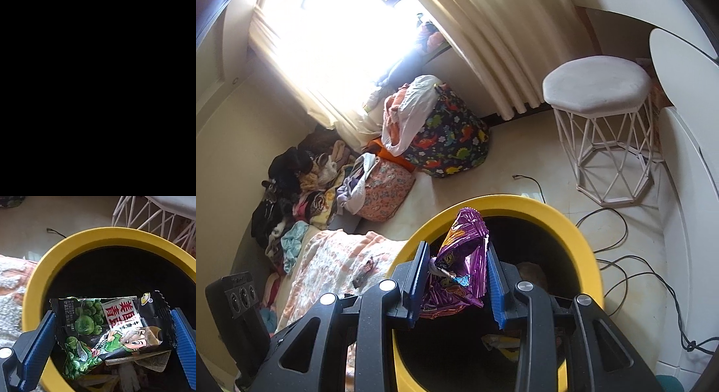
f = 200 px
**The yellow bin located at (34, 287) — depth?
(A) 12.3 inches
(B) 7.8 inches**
(B)

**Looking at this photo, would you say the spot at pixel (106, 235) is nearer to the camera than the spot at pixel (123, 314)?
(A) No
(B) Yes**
(A)

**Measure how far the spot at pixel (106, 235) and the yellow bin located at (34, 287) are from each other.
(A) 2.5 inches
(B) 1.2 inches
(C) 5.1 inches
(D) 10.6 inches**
(C)

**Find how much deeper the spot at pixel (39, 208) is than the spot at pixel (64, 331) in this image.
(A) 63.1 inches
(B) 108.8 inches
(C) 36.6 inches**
(C)

